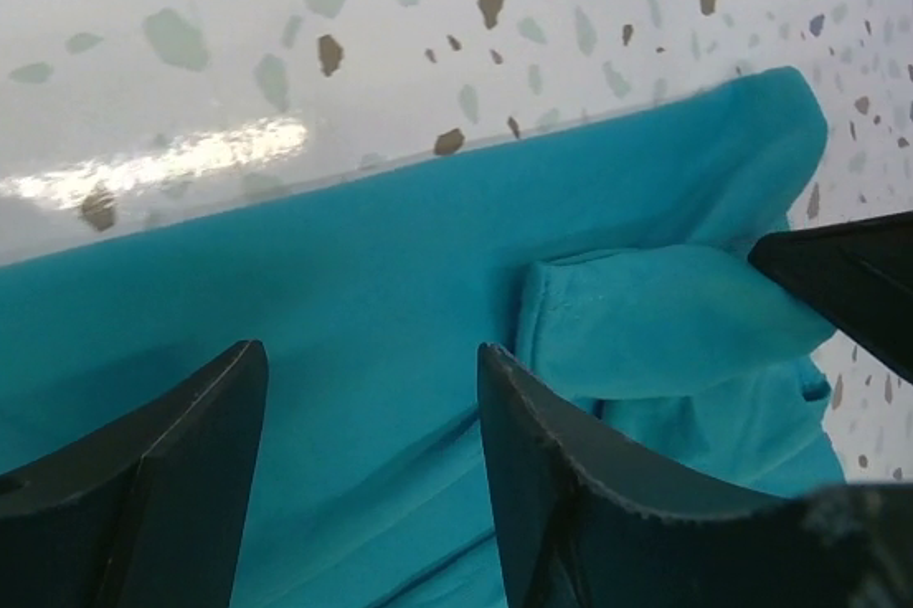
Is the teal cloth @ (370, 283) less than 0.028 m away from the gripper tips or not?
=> no
